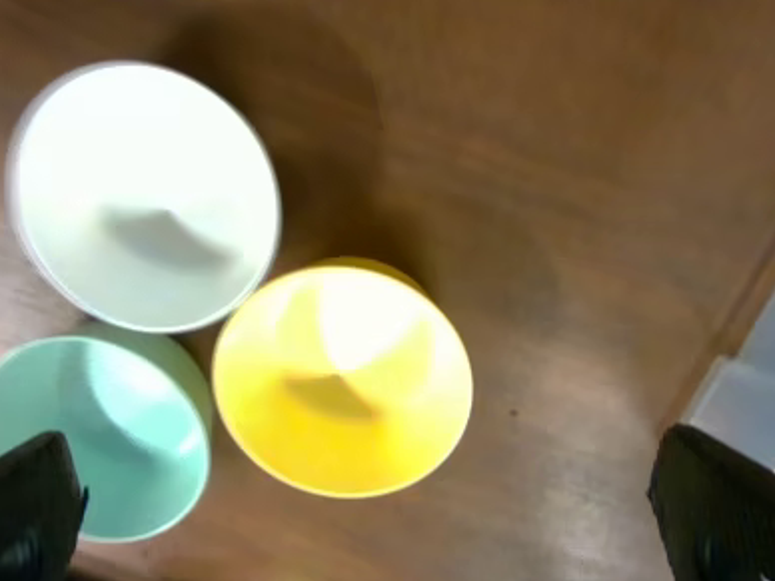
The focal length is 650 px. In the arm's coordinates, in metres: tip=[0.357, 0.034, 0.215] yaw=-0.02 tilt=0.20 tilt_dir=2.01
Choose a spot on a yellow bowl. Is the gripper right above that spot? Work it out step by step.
Yellow bowl: at (342, 380)
Spot straight below the gripper: (414, 176)
Gap right in the picture: about -0.035 m
Gap up in the picture: about -0.112 m
Picture right, in the arm's axes = (cos(yaw), sin(yaw)) = (cos(-0.02), sin(-0.02)) = (1.000, -0.020)
Picture up, in the arm's axes = (-sin(yaw), cos(yaw)) = (0.020, 1.000)
Move = gap right * picture right + gap up * picture up = -0.035 * (1.000, -0.020) + (-0.112) * (0.020, 1.000) = (-0.037, -0.111) m
Target = tip + move = (0.357, 0.034) + (-0.037, -0.111) = (0.320, -0.077) m
Length of the move = sqrt((-0.037)^2 + (-0.111)^2) = 0.117 m
Lined up (within 0.02 m)? 0.117 >= 0.02, so no
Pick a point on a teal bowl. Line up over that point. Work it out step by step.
Teal bowl: at (102, 384)
Spot straight below the gripper: (414, 176)
Gap right in the picture: about -0.171 m
Gap up in the picture: about -0.122 m
Picture right, in the arm's axes = (cos(yaw), sin(yaw)) = (cos(-0.02), sin(-0.02)) = (1.000, -0.020)
Picture up, in the arm's axes = (-sin(yaw), cos(yaw)) = (0.020, 1.000)
Move = gap right * picture right + gap up * picture up = -0.171 * (1.000, -0.020) + (-0.122) * (0.020, 1.000) = (-0.173, -0.119) m
Target = tip + move = (0.357, 0.034) + (-0.173, -0.119) = (0.184, -0.085) m
Length of the move = sqrt((-0.173)^2 + (-0.119)^2) = 0.210 m
Lined up already (within 0.02 m)? 0.210 >= 0.02, so no
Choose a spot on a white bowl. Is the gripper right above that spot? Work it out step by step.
White bowl: at (142, 186)
Spot straight below the gripper: (414, 176)
Gap right in the picture: about -0.135 m
Gap up in the picture: about -0.009 m
Picture right, in the arm's axes = (cos(yaw), sin(yaw)) = (cos(-0.02), sin(-0.02)) = (1.000, -0.020)
Picture up, in the arm's axes = (-sin(yaw), cos(yaw)) = (0.020, 1.000)
Move = gap right * picture right + gap up * picture up = -0.135 * (1.000, -0.020) + (-0.009) * (0.020, 1.000) = (-0.135, -0.006) m
Target = tip + move = (0.357, 0.034) + (-0.135, -0.006) = (0.222, 0.028) m
Length of the move = sqrt((-0.135)^2 + (-0.006)^2) = 0.135 m
Lined up (within 0.02 m)? 0.135 >= 0.02, so no
